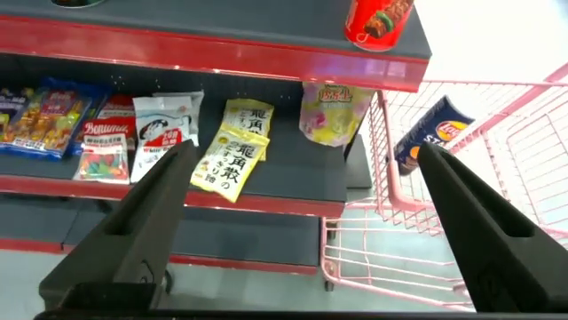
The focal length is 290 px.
Can you tell how far the spot at pixel (193, 44) is from the camera in metres? 0.335 m
does the spot at pixel (466, 28) sit further than 3 m away from the lens
Write 1 for yes and 0 for no. 0
Checking: how far is the dark blue can at (436, 133) from my camera right now in metres? 0.513 m
How far is the spot at pixel (546, 41) away from the dark blue can at (436, 133) in metres? 2.392 m
Pick the farther one: the spot at pixel (361, 164) or the spot at pixel (546, 41). The spot at pixel (546, 41)
What's the camera depth reading for the spot at pixel (351, 44) in metres? 0.336 m
In this picture, how far from the camera is the spot at pixel (114, 105) in metres? 0.786 m
How far would I have to move to get from the spot at pixel (351, 44) to the spot at pixel (287, 178) in a straight line in metres? 0.419 m
